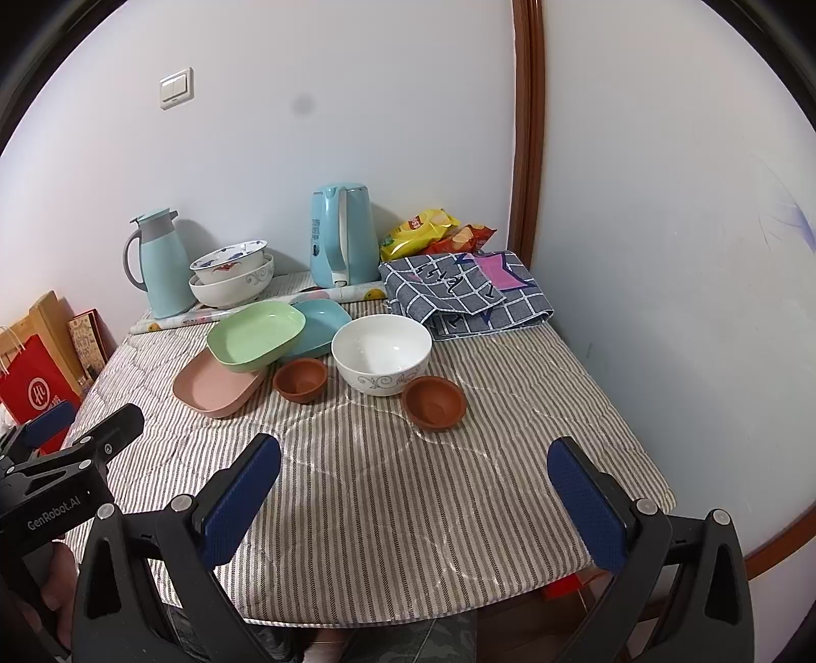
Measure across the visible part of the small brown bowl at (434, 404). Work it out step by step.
Actual size ≈ 7.2 cm
Opposite edges: (402, 402), (466, 402)
Size in pixels = 466 − 402 = 64 px
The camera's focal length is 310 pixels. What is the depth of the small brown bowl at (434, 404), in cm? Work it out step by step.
Depth = focal length × actual size / size in pixels = 310 × 7.2 / 64 = 34.9 cm
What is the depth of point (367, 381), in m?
0.336
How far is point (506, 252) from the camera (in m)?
0.596
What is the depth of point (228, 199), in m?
0.561
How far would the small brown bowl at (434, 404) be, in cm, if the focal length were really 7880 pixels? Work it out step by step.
Depth = focal length × actual size / size in pixels = 7880 × 7.2 / 64 = 886.5 cm
